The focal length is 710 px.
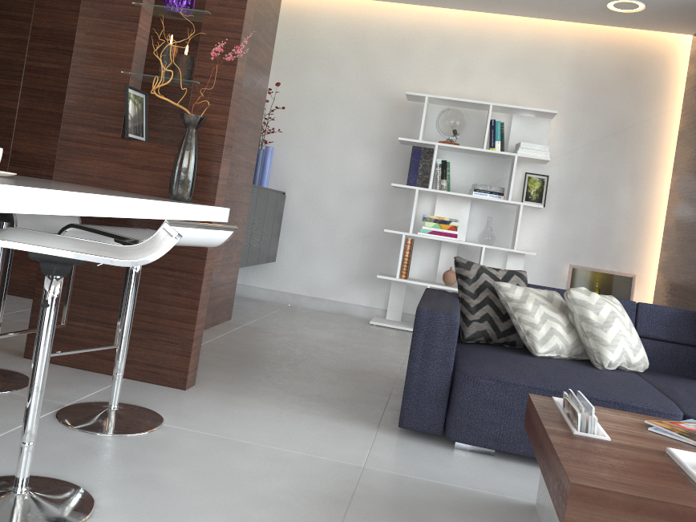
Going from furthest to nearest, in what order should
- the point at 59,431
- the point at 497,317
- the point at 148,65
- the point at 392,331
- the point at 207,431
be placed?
the point at 392,331
the point at 148,65
the point at 497,317
the point at 207,431
the point at 59,431

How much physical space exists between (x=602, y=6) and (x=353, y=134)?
6.91ft

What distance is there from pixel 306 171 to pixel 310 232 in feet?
1.64

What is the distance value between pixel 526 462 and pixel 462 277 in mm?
953

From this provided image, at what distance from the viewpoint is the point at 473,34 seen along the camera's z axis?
5585 millimetres

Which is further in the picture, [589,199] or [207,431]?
[589,199]

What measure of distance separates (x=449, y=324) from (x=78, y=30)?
6.46 feet

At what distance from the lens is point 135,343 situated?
2.96m

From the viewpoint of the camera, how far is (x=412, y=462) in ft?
8.22

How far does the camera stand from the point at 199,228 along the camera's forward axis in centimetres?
229

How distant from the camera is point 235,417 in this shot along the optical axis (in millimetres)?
2688

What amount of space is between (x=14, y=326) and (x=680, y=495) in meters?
3.14

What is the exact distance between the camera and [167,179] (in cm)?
291

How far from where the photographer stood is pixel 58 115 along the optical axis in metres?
4.30

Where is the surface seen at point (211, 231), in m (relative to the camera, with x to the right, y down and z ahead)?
(-0.45, -0.10, 2.36)

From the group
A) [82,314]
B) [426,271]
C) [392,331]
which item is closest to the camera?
[82,314]

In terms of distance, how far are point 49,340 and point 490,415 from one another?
161 centimetres

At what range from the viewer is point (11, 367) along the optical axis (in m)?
2.87

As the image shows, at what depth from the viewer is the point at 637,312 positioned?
3467mm

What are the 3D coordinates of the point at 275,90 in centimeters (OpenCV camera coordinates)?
(-61, -143, 584)

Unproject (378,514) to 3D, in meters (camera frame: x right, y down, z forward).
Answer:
(0.08, 0.70, 2.03)

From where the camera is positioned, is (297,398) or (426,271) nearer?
(297,398)

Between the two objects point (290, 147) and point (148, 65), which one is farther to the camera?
point (290, 147)
